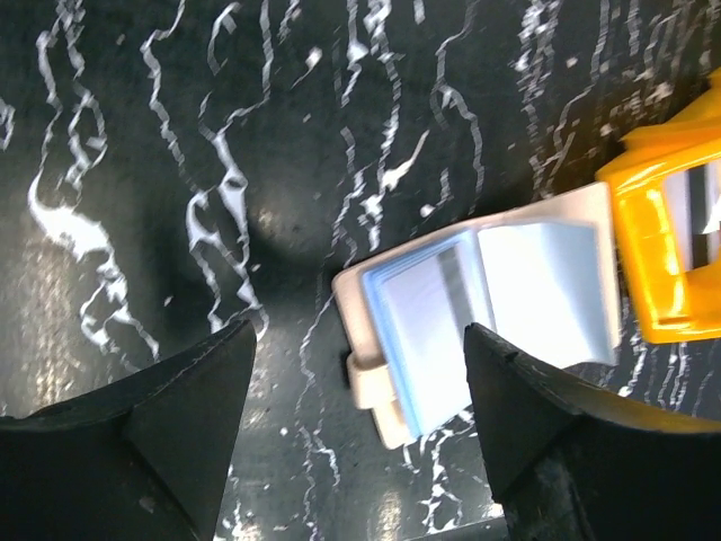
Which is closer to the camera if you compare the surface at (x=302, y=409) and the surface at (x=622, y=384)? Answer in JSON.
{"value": "surface at (x=302, y=409)"}
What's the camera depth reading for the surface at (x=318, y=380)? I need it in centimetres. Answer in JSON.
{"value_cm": 22.0}
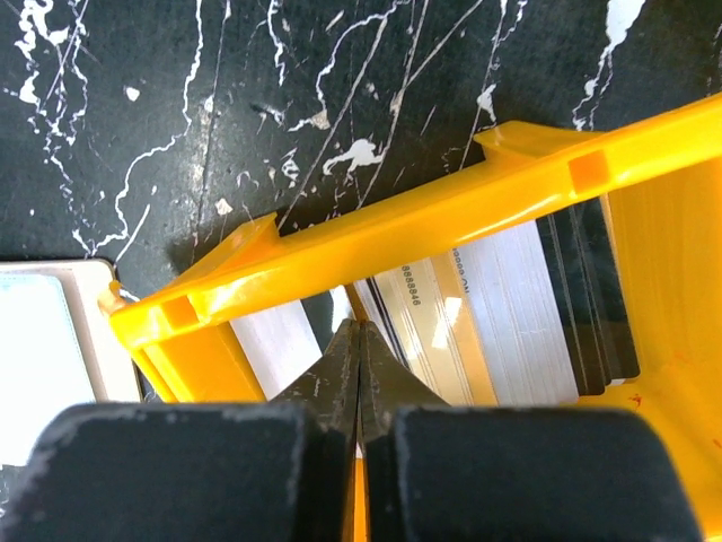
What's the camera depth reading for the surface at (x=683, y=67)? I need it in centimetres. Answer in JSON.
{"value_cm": 14.7}
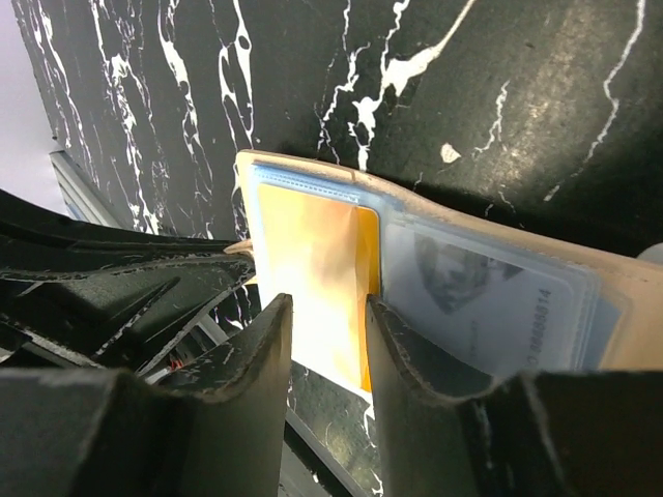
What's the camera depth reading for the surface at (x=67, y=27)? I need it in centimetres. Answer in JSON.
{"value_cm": 29.4}
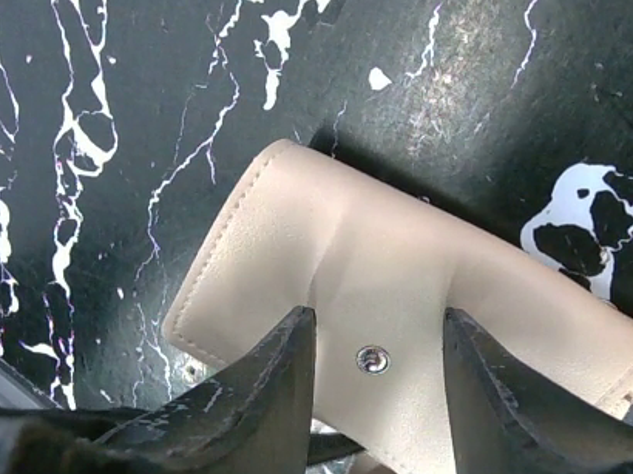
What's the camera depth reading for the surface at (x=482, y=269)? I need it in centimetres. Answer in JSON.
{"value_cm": 14.2}
